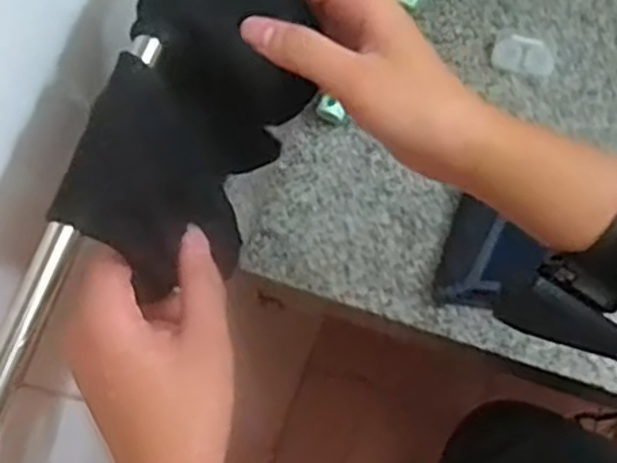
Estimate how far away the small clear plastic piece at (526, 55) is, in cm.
73.1
